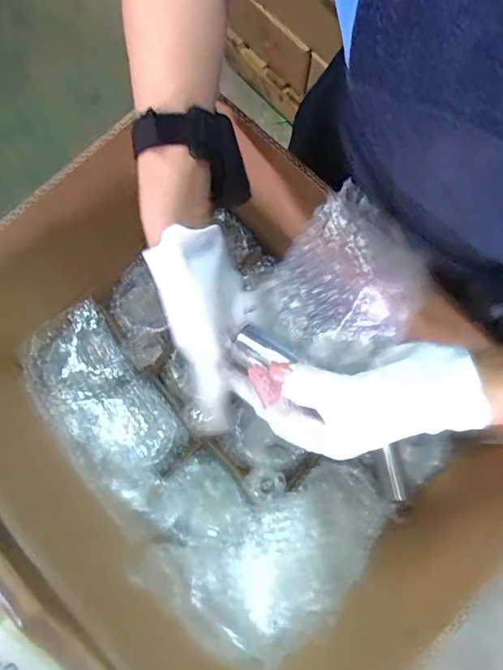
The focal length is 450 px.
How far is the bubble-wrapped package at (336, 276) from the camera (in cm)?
31.8
